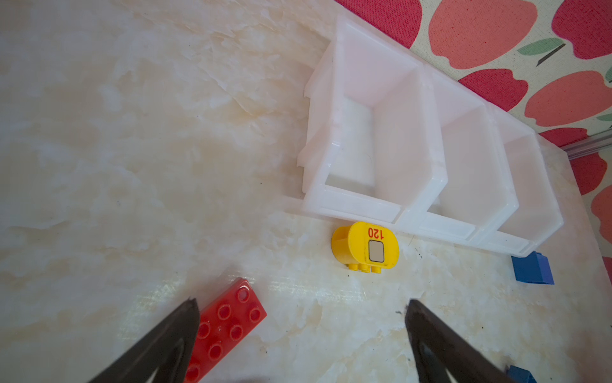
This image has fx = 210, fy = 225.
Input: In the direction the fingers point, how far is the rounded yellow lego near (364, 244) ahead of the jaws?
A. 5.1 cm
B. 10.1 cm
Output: B
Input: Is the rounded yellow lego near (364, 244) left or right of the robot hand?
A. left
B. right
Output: B
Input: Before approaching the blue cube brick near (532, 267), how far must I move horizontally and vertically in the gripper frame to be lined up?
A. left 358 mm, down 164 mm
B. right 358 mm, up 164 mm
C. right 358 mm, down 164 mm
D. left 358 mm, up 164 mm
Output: C
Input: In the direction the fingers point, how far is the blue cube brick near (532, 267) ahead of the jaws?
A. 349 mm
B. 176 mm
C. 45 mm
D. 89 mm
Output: B
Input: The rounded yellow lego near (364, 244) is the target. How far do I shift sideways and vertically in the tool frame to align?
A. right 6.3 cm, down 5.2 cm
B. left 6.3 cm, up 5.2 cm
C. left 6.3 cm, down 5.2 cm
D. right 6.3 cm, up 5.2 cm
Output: A
